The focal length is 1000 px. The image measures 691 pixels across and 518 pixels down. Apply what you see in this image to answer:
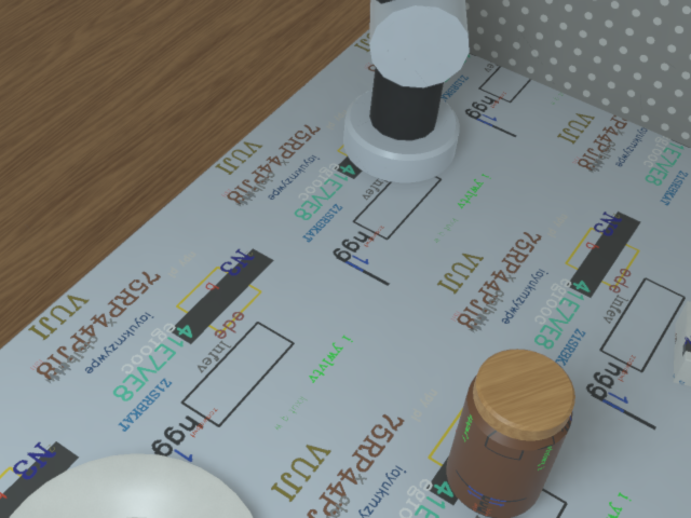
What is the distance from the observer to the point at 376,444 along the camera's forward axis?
28.63 inches

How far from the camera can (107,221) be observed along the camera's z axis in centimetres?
213.9

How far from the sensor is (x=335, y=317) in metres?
0.803

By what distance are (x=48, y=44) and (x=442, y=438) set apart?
2.101 metres

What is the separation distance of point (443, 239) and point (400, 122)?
0.111 metres

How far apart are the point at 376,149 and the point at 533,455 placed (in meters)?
0.355

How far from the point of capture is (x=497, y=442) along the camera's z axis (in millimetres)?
625

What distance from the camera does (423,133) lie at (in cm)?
90.0

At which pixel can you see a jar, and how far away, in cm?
(510, 433), 61.7 cm

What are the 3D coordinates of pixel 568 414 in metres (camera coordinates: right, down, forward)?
(0.137, 0.096, 0.620)

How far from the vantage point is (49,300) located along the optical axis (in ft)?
6.508

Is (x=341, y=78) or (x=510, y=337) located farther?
(x=341, y=78)

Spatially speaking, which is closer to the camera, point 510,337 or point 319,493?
point 319,493

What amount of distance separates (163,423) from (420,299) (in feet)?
0.769

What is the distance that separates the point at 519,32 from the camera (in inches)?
39.53

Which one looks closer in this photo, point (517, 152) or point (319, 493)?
point (319, 493)

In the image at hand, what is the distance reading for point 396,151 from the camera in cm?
89.0

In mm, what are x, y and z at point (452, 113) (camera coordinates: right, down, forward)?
(100, -135, 930)
